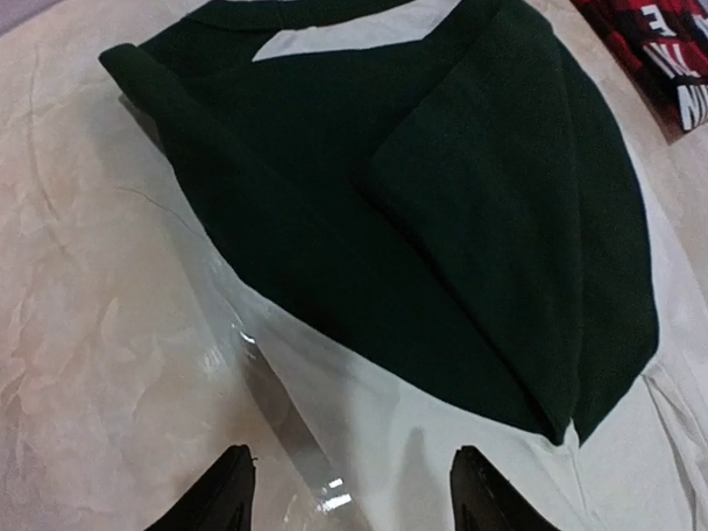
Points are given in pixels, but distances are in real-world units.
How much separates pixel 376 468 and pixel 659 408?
0.597ft

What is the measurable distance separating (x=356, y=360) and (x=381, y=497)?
0.059m

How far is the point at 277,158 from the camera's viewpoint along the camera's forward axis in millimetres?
152

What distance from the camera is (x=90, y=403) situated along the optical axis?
132 millimetres

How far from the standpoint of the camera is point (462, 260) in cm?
16.2

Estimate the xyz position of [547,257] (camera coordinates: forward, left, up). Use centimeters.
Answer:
(17.0, -9.0, 0.3)

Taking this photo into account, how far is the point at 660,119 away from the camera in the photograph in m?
0.246

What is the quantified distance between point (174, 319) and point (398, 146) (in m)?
0.117

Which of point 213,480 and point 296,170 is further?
point 296,170

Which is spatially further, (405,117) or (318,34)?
(318,34)

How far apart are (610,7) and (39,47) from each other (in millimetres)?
418

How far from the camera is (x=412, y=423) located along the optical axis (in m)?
0.150

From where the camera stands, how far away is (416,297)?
6.15 inches

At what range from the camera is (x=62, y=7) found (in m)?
0.166

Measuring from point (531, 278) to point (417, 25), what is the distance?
16.2cm

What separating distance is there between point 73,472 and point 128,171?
0.135 metres

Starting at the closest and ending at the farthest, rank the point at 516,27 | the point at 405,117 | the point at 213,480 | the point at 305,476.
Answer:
the point at 213,480 < the point at 305,476 < the point at 405,117 < the point at 516,27

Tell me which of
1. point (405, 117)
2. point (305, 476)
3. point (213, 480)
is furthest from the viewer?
point (405, 117)

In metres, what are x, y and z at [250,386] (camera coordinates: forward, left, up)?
(0.148, 0.041, -0.048)

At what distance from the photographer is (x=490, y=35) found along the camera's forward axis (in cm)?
19.1

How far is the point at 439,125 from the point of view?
0.551ft

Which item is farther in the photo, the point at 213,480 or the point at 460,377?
the point at 460,377

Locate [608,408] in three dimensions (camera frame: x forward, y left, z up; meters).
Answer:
(0.171, -0.134, -0.075)
